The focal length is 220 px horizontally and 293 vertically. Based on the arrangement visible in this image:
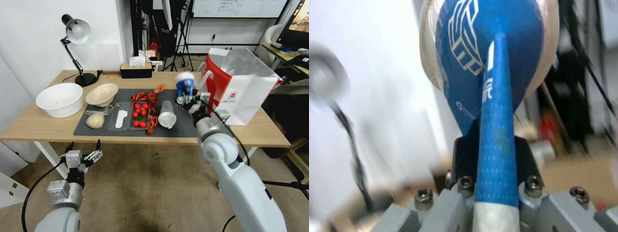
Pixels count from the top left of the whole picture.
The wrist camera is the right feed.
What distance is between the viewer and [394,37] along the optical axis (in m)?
0.781

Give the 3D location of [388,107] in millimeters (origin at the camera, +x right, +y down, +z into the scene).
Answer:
(-296, -24, 850)

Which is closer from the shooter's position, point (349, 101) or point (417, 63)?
point (417, 63)

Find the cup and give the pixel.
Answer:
(490, 40)

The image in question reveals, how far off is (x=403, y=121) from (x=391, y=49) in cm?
20.5

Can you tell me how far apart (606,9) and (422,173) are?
2.055m

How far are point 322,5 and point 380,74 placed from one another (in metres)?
0.329

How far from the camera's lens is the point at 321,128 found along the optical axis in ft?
3.350

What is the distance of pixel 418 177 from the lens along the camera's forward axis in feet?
2.676

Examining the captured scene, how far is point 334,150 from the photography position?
1.018 m

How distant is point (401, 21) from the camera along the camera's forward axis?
2.487 feet

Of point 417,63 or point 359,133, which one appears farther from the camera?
point 359,133

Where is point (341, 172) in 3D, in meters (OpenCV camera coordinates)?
(-0.582, 0.204, 1.029)

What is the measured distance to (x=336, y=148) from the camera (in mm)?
1010

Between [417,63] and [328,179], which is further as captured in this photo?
[328,179]

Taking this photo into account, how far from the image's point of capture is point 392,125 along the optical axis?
2.825ft

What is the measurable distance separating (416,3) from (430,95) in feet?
0.773

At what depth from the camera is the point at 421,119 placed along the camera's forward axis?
80.3 centimetres
